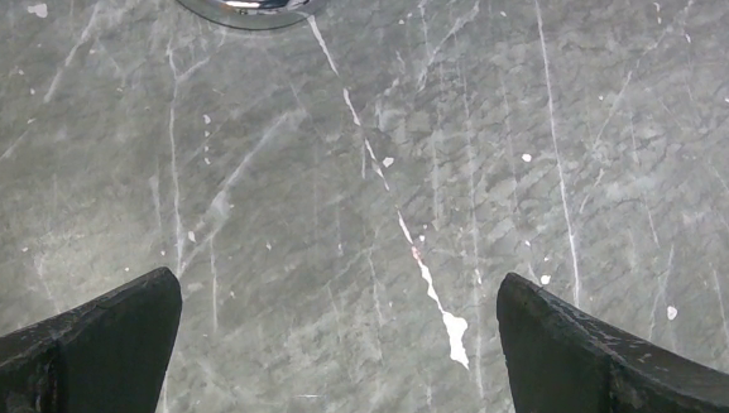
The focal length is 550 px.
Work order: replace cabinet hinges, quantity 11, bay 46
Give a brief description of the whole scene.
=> The camera looks at a grey, marble-like surface crossed by white veins and specks. Two dark gripper fingers come in from the lower corners, and part of a shiny, curved object shows at the top edge. The space between the fingers holds no object.
is the table at column 336, row 302 closer than 7.3 inches to the camera
Write 1 for yes and 0 for no.
=> 0
I need to know: is the spot at column 52, row 14 over 25 inches from the camera? Write 1 for yes and 0 for no.
=> 0
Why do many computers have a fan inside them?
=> A fan moves air over the hot parts to keep them from overheating.
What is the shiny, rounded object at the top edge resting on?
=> It appears to be resting on the grey surface with white veins.
Of the spot at column 4, row 303 and the spot at column 526, row 382, which one is farther from the camera?
=> The spot at column 4, row 303.
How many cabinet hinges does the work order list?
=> 11 hinges
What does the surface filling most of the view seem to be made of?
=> Grey stone or a marble-look material
